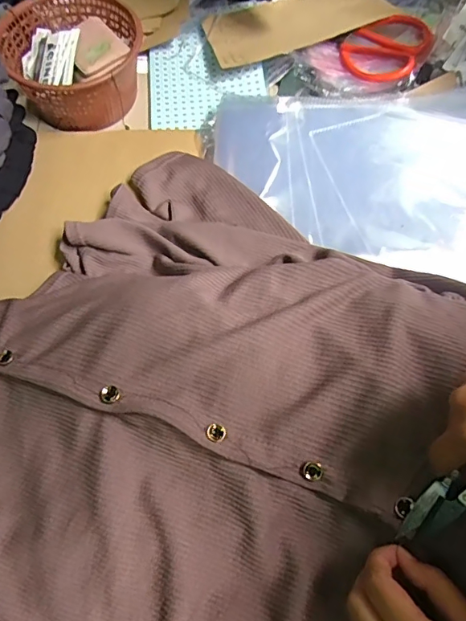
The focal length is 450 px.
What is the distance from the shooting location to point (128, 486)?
0.984 ft

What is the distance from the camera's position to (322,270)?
36.9cm

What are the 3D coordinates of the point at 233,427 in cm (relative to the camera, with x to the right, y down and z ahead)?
(0.0, 8.3, 31.2)

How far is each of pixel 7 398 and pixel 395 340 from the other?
29.0 cm

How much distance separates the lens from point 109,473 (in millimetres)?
301

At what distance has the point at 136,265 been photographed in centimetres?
49.7

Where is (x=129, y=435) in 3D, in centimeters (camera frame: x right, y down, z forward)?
(-7.3, 8.8, 31.1)

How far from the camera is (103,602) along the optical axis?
0.28 meters

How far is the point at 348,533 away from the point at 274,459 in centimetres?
6.7

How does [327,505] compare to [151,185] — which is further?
[151,185]

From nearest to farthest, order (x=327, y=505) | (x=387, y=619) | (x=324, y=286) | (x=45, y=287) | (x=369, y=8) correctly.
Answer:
(x=387, y=619)
(x=327, y=505)
(x=324, y=286)
(x=45, y=287)
(x=369, y=8)

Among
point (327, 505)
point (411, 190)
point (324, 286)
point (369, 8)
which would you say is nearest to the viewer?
point (327, 505)

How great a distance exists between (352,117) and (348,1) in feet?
0.76

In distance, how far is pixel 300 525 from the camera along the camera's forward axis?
29.5cm

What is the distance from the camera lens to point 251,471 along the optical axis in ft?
0.97

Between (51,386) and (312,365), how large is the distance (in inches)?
7.38

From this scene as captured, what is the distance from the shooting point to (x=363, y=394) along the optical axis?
12.14 inches

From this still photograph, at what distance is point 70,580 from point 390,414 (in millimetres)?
238

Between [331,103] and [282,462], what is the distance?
1.608 feet

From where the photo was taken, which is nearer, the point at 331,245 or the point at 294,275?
the point at 294,275

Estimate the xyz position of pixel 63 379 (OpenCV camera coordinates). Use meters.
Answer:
(-0.121, 0.050, 0.316)

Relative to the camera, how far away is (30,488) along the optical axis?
0.32 m
